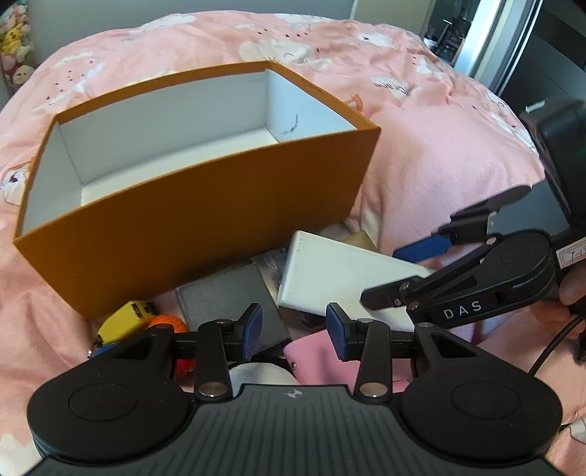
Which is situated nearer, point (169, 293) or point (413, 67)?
point (169, 293)

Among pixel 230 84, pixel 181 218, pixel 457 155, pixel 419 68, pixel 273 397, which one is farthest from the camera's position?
pixel 419 68

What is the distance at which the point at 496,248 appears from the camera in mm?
127

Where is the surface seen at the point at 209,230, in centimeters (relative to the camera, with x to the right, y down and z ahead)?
(-6.0, -1.1, 18.5)

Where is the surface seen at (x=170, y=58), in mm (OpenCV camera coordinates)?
(-219, -332, 359)

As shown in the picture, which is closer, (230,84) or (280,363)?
(280,363)

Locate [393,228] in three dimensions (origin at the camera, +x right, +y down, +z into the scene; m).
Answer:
(0.096, -0.017, 0.248)

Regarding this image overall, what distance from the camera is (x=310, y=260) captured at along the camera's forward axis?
0.615 ft

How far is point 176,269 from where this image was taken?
19.7cm

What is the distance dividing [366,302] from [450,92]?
627mm

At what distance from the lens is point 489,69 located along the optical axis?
4.005 ft

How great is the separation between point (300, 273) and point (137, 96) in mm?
280

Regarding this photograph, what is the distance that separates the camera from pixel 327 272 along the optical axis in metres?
0.185

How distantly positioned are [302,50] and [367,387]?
2.218ft

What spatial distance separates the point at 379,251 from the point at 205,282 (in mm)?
164

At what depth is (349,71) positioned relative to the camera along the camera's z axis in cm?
49.7

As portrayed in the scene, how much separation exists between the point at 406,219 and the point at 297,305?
14.0cm

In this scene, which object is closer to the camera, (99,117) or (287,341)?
(287,341)

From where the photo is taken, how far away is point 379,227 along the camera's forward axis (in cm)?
26.1

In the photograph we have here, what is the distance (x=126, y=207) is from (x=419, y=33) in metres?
2.509

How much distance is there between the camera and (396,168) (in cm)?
25.5

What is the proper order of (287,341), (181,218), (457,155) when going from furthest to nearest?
(457,155), (287,341), (181,218)

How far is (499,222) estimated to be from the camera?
5.53 inches
